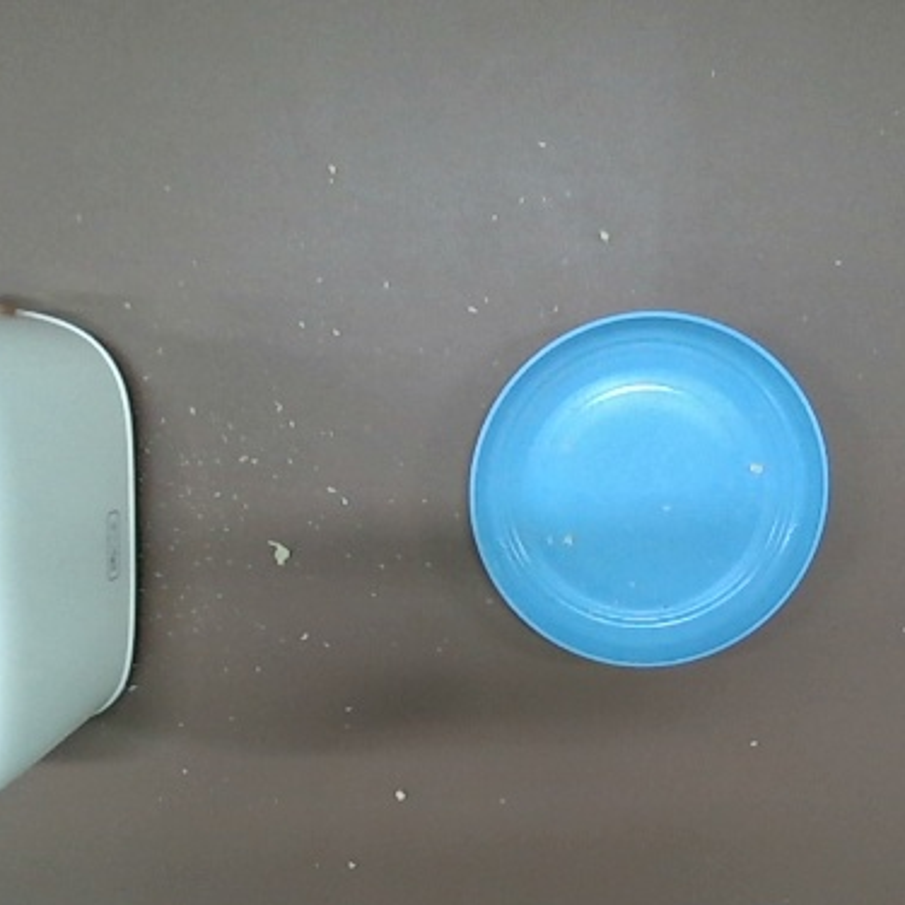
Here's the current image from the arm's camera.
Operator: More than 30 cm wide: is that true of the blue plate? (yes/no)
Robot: No.
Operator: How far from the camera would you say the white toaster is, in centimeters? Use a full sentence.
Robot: The depth of the white toaster is 39.8 cm.
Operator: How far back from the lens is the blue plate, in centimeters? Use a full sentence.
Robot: From the viewpoint of this photo, the blue plate is 53.4 cm away.
